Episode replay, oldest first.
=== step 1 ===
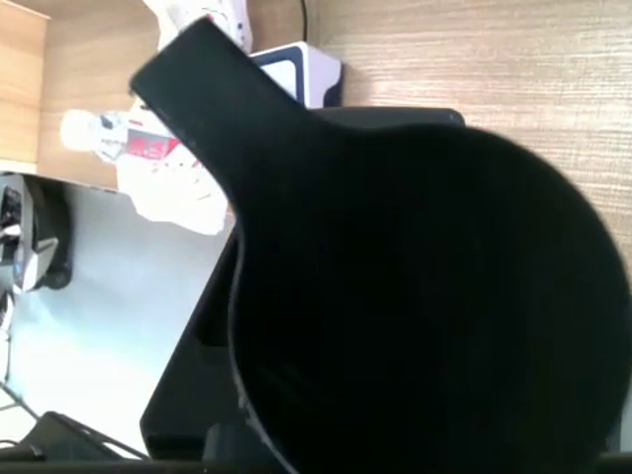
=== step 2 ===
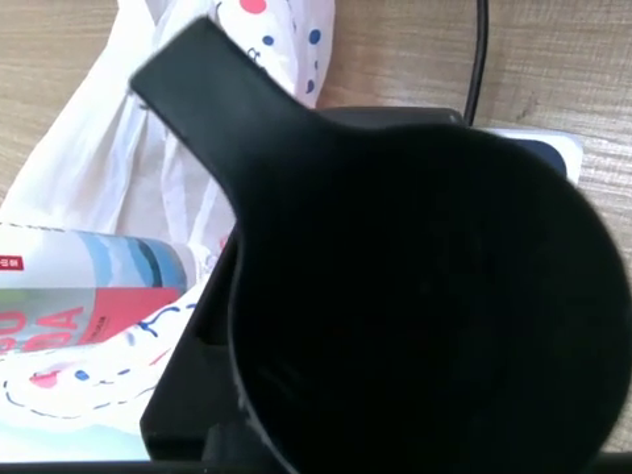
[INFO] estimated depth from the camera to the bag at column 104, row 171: 302mm
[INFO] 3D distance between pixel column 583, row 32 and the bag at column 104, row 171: 294mm
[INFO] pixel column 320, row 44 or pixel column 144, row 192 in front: pixel column 320, row 44
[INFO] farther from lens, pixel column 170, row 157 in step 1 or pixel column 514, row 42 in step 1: pixel column 170, row 157 in step 1
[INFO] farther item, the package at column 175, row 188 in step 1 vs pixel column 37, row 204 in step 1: pixel column 37, row 204 in step 1
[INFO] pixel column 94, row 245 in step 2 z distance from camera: 190mm
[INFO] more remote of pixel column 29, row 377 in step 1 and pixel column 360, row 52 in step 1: pixel column 29, row 377 in step 1
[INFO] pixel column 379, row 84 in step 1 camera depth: 439mm
